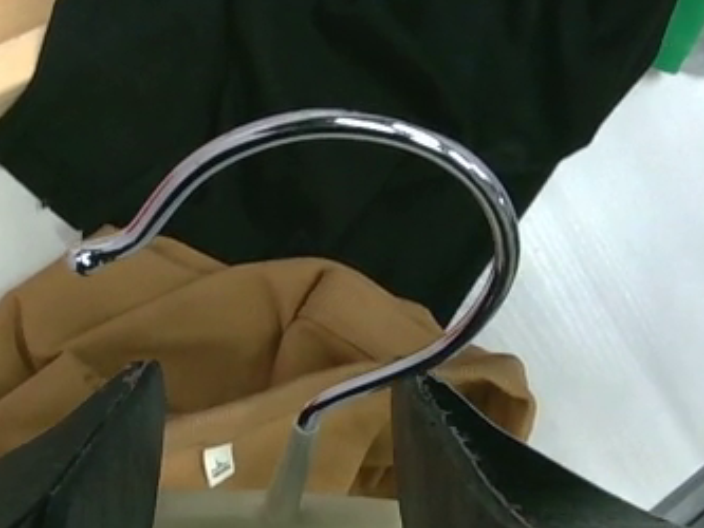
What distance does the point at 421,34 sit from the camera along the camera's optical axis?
1.152ft

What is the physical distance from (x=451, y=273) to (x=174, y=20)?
162 mm

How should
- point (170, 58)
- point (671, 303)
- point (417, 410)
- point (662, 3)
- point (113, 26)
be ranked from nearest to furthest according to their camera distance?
point (417, 410), point (113, 26), point (170, 58), point (662, 3), point (671, 303)

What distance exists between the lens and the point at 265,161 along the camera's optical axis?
0.336 metres

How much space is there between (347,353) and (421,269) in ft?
0.239

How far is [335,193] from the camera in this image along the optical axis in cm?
34.3

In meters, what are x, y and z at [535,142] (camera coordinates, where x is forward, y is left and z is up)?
(0.395, -0.084, 0.056)

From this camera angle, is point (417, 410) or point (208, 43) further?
point (208, 43)

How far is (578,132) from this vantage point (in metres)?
0.397

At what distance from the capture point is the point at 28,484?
86 millimetres

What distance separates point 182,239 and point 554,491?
0.262 meters

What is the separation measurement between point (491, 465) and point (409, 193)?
0.275 meters

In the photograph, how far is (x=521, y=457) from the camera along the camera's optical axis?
0.328 ft

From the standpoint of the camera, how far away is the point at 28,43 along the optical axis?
281mm

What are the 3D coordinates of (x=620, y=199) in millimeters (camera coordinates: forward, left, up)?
(429, -134, 32)

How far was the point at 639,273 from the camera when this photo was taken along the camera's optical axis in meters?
0.424

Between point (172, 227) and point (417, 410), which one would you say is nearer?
point (417, 410)

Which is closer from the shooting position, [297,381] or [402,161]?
[297,381]

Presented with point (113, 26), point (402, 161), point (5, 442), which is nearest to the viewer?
point (5, 442)

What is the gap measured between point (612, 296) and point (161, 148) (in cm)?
22.8

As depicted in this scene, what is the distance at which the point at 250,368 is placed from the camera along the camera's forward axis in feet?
1.042

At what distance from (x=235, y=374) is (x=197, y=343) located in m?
0.019

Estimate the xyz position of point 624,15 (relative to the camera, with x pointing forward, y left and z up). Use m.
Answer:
(0.386, -0.122, 0.112)
